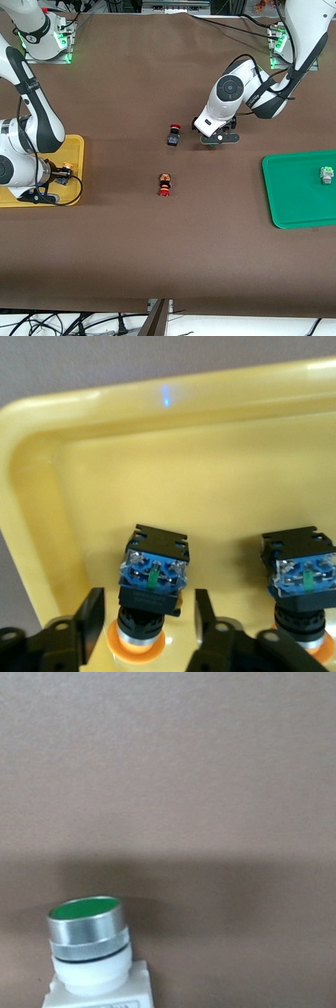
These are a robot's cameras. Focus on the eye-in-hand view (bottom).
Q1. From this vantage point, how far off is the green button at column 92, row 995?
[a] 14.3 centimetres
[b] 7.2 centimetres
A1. [a]

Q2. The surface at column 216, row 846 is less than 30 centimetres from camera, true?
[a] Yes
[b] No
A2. [a]

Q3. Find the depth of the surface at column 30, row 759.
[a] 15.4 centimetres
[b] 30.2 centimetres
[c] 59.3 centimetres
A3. [a]

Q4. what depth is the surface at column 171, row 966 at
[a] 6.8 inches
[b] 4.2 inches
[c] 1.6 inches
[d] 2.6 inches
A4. [a]

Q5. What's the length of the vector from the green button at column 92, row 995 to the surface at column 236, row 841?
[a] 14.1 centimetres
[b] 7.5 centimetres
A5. [b]

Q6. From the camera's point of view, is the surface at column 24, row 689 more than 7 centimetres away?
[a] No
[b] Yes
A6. [b]

